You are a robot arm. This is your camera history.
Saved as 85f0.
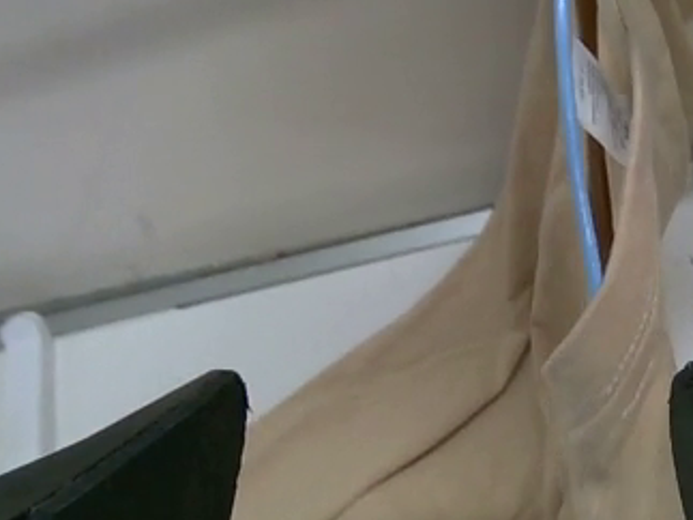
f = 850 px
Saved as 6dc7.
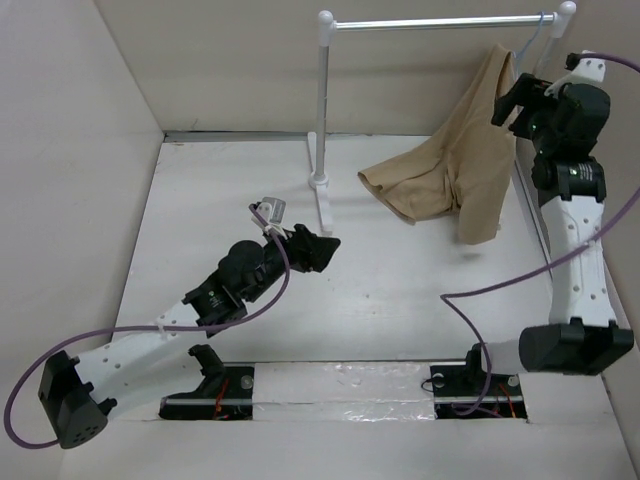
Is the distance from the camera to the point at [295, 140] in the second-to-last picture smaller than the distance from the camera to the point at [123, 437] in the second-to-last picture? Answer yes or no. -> No.
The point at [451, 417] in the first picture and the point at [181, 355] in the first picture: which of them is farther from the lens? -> point at [181, 355] in the first picture
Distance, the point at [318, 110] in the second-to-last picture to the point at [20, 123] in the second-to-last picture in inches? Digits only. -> 7.5
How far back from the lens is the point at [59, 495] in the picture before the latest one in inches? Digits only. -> 3.8
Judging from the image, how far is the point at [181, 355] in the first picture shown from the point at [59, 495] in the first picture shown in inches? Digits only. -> 23.5
